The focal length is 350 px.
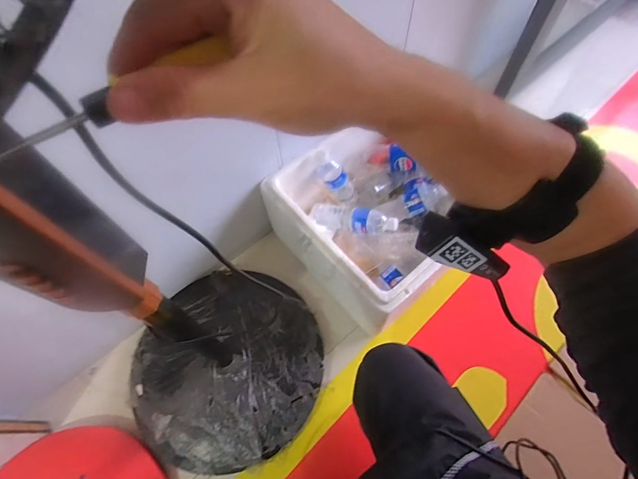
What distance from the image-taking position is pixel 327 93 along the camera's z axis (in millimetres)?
147

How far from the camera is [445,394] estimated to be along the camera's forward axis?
22.43 inches

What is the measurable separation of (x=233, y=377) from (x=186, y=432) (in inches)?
5.51

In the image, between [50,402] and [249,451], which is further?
[50,402]

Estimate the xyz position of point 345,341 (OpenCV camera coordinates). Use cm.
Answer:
(6.4, 24.8, 85.5)

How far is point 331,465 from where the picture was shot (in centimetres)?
73.4

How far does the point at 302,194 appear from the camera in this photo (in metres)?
0.950

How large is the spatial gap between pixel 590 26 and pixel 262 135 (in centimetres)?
187.0

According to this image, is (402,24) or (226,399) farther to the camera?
(402,24)

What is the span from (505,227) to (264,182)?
0.659 metres

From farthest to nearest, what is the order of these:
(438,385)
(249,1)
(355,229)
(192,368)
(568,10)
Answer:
(568,10)
(355,229)
(192,368)
(438,385)
(249,1)

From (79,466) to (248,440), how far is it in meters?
0.376

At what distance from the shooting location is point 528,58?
1184 mm

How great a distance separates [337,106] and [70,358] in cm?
96.9

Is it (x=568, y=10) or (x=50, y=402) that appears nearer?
(x=50, y=402)

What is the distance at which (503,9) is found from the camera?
1104mm

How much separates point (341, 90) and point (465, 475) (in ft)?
1.679

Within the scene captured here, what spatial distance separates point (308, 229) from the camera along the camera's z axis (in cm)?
75.3

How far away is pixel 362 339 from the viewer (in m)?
0.832

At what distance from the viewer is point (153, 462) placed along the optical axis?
74.2cm

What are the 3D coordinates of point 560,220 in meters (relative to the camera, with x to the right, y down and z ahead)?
(0.144, -0.012, 0.207)

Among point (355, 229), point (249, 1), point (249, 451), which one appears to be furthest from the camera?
point (355, 229)

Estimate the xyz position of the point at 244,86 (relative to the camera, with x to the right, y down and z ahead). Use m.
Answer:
(-0.030, -0.061, 0.140)
